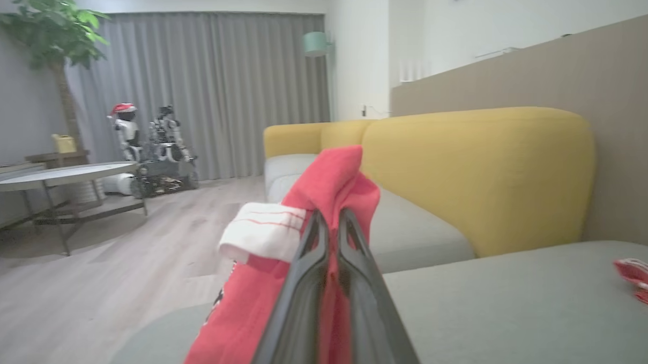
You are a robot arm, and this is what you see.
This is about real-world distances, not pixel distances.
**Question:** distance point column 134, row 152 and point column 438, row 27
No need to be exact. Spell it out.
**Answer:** eleven feet

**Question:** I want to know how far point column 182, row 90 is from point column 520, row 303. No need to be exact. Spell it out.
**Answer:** thirteen feet

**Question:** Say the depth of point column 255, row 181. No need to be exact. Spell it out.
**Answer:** eleven feet

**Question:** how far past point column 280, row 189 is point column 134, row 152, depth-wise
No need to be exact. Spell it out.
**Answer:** six feet

